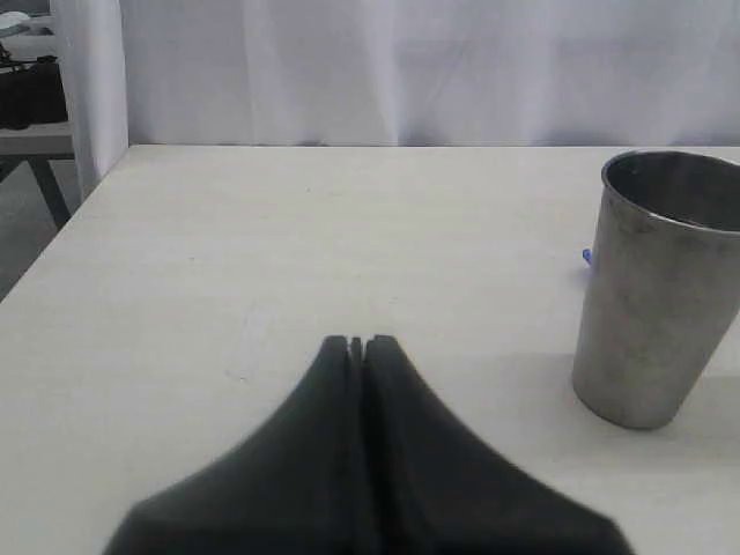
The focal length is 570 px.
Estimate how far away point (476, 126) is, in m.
0.676
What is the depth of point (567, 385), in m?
0.360
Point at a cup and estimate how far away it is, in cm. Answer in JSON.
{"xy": [661, 290], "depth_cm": 27.3}
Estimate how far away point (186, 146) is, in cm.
68.3
